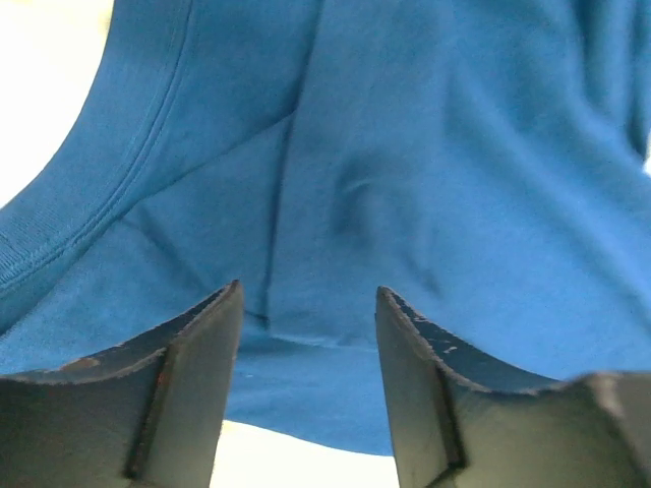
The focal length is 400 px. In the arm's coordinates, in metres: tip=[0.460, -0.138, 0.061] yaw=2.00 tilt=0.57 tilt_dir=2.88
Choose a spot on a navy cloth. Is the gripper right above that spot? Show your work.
Navy cloth: at (317, 151)
Where the gripper would land: (276, 246)
Offset right in the image: about 0.020 m
Offset up in the image: about 0.043 m
Image right, in the arm's axes = (cos(yaw), sin(yaw)) = (cos(2.00), sin(2.00)) = (-0.416, 0.909)
Image up, in the arm's axes = (-sin(yaw), cos(yaw)) = (-0.909, -0.416)
Move = offset right * image right + offset up * image up = 0.020 * (-0.416, 0.909) + 0.043 * (-0.909, -0.416) = (-0.047, 0.000) m
Target = tip + move = (0.460, -0.138) + (-0.047, 0.000) = (0.413, -0.138) m
Length of the move = sqrt((-0.047)^2 + 0.000^2) = 0.047 m
Lined up (within 0.02 m)? 0.047 >= 0.02, so no
